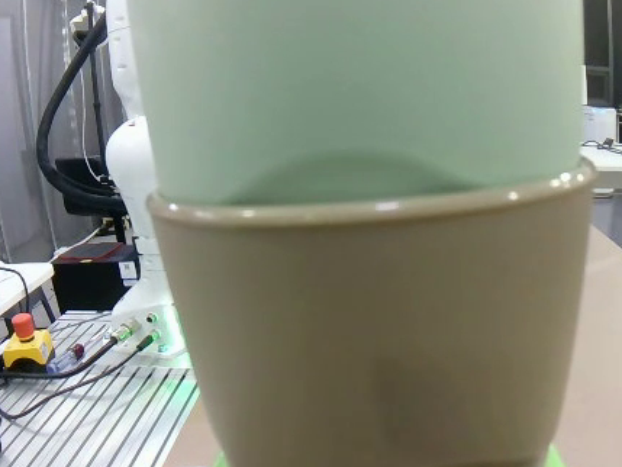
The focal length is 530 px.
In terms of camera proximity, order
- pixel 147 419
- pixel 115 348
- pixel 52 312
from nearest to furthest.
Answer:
pixel 147 419 → pixel 115 348 → pixel 52 312

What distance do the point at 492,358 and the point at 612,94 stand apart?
6702mm

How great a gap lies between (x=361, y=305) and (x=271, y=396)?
0.78 inches

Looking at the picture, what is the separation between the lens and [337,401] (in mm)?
67

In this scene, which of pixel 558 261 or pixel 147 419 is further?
pixel 147 419

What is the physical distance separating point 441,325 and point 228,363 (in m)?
0.03

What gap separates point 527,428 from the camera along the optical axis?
73mm

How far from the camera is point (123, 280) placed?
2.23 meters

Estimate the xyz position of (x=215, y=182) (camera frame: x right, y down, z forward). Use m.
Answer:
(-0.012, -0.006, 0.064)

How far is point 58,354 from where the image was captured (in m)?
0.87

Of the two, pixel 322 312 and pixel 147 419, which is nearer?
pixel 322 312

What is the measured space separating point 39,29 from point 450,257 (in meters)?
4.71

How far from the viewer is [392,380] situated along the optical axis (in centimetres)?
6.5

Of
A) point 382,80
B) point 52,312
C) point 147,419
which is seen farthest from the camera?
point 52,312

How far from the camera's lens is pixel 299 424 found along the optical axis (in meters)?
0.07

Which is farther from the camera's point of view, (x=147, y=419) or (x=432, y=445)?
(x=147, y=419)

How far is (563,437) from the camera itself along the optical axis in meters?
0.38

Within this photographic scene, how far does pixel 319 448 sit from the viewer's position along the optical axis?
7.0 centimetres

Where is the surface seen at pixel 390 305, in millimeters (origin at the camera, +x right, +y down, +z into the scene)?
(9, 9, 61)

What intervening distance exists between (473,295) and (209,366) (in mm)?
40

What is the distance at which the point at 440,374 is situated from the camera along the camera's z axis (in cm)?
6.4

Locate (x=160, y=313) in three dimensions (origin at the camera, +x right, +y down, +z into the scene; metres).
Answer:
(-0.252, 0.131, 0.831)

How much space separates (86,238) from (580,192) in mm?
5277
